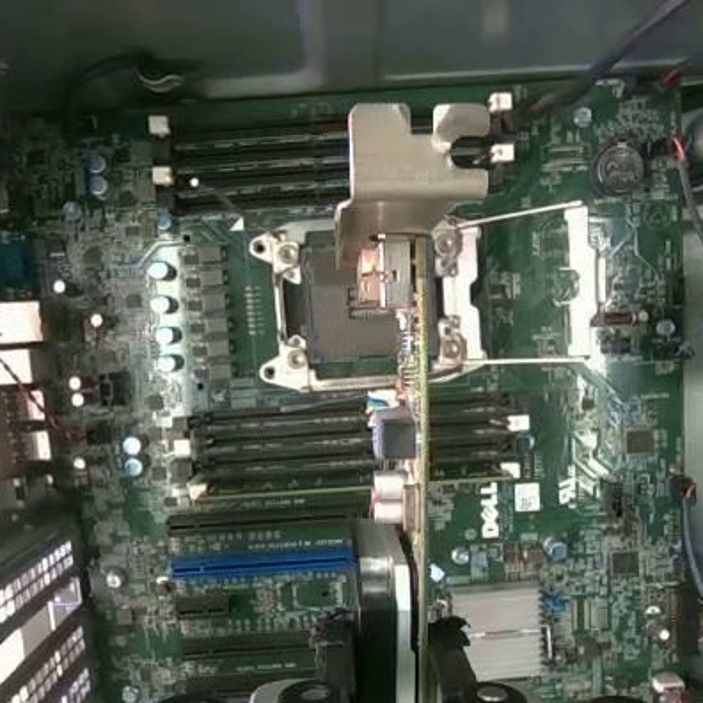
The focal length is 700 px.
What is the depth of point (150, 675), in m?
0.339
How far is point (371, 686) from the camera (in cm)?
14.5
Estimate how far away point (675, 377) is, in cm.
32.1
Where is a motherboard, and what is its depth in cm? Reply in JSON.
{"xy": [224, 371], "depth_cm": 31.2}
